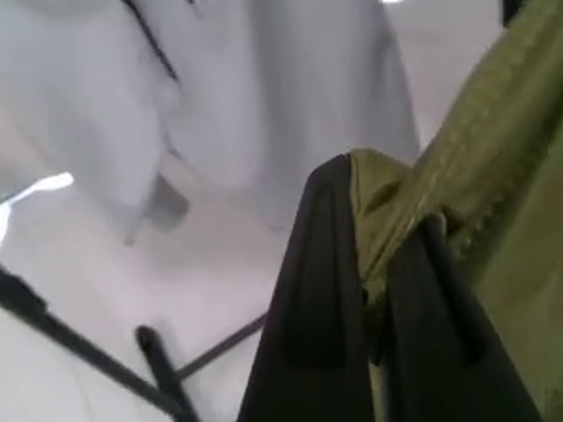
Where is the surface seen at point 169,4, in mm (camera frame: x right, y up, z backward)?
(-87, 160, -471)

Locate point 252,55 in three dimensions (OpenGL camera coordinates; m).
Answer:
(-0.023, 0.123, -0.481)

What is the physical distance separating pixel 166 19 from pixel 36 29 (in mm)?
175

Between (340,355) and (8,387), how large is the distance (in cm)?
131.0

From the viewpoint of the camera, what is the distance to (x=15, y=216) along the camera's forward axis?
146.4 cm

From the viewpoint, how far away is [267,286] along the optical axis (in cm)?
118.4

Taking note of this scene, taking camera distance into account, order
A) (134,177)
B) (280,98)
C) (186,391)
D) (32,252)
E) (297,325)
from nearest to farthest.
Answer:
(297,325)
(280,98)
(134,177)
(186,391)
(32,252)

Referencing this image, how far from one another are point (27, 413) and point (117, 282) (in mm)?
296

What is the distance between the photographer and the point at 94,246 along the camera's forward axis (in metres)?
1.355

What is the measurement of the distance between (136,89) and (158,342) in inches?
27.35

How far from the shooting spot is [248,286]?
1.200 meters

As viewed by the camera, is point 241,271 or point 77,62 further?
point 241,271

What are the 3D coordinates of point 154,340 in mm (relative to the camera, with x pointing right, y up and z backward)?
(-240, -247, -1172)

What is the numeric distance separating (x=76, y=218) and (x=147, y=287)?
0.288 meters

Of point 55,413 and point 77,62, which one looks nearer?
point 77,62

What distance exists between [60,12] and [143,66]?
0.104 metres

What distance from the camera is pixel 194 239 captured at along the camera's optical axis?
51.19 inches

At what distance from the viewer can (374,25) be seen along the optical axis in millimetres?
437

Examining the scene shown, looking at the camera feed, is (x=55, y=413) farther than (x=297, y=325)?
Yes

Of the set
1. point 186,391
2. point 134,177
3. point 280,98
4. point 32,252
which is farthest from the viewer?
point 32,252

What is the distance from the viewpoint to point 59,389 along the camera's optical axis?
3.901ft

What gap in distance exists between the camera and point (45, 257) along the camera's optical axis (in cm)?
137.1

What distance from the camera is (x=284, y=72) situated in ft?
1.603
